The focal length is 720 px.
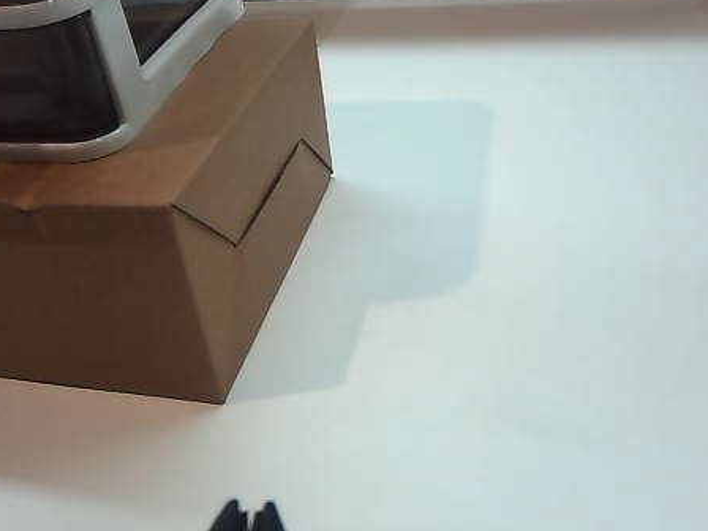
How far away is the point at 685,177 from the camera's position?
1.243 ft

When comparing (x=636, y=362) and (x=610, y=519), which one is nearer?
(x=610, y=519)

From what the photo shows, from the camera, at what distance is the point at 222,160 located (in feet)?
0.866

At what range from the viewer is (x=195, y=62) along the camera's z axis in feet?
1.049

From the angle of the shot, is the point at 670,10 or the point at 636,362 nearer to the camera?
the point at 636,362

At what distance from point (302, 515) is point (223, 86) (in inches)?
6.83

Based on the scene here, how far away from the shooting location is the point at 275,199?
0.323 metres

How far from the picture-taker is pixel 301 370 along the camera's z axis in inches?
11.52

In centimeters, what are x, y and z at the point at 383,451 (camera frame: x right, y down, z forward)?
(1.0, 6.6, 25.8)

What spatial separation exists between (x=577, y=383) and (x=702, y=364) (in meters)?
0.047

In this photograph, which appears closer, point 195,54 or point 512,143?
point 195,54

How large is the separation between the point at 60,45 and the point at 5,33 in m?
0.019

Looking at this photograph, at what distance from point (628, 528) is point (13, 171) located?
239 millimetres

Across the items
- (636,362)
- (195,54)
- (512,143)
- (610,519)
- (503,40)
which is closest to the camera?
(610,519)

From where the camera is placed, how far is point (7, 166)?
0.260 metres

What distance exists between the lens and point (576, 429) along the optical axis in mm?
258

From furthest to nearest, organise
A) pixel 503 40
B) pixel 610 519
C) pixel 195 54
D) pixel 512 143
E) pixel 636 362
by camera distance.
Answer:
pixel 503 40 > pixel 512 143 > pixel 195 54 > pixel 636 362 > pixel 610 519

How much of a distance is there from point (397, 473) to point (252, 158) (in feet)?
0.443

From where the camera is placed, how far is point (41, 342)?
282 millimetres

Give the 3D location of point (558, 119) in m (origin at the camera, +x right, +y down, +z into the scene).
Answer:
(0.124, -0.089, 0.442)

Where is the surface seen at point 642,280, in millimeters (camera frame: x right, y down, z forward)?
(124, 6, 318)

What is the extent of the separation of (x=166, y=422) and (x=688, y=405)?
191 mm

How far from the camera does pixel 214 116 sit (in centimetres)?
27.8
